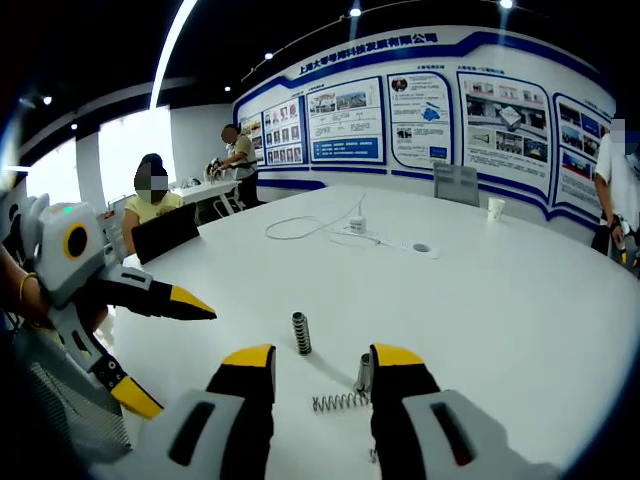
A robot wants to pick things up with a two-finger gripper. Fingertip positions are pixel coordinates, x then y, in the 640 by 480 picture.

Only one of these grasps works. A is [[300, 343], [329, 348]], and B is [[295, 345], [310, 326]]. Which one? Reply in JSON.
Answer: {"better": "B", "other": "finger_hits_object"}

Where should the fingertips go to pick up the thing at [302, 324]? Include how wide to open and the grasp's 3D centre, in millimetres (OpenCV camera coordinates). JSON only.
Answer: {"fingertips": [[278, 330], [327, 341]], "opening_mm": 57, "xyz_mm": [-23, 96, 212]}

